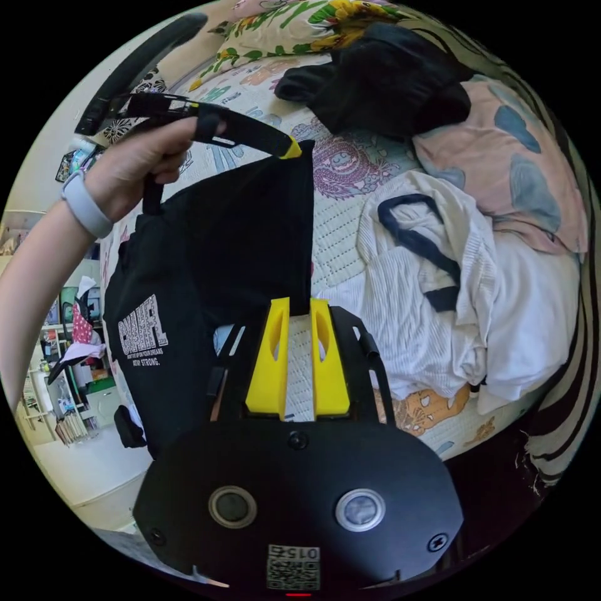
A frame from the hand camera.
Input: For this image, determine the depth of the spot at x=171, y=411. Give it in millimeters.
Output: About 303mm
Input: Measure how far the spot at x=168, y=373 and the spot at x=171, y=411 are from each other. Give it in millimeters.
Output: About 123mm
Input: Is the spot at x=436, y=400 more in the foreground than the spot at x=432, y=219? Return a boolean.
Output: False
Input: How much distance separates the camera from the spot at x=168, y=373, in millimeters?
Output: About 281mm
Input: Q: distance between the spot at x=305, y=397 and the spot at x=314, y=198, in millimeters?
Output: About 236mm
